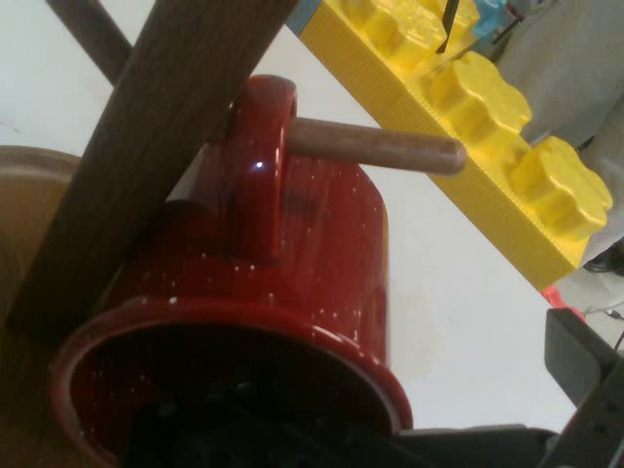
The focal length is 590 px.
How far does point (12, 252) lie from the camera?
0.762 feet

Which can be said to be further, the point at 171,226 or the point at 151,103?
the point at 171,226

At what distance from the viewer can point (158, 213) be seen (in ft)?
0.540

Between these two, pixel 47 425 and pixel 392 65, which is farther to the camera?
pixel 392 65

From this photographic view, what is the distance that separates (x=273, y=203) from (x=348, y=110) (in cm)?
32.4

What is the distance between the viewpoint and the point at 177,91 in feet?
0.411

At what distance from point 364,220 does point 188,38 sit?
8.6 cm

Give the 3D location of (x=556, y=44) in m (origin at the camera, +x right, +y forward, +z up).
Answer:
(0.350, 0.856, 0.272)

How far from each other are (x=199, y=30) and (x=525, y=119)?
2.367 feet

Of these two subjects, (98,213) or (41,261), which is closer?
(98,213)

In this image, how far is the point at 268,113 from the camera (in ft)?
0.467

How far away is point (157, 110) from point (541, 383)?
0.348 metres

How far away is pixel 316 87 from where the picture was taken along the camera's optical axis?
0.444 meters

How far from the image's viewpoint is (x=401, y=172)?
0.444m

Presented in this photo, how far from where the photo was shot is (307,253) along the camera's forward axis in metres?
0.155

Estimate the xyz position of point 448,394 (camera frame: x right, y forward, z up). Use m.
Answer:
(0.078, 0.342, -0.093)

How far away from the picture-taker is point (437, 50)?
826 mm

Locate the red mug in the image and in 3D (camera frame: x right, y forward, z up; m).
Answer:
[313, 254], at (0.000, 0.156, -0.006)
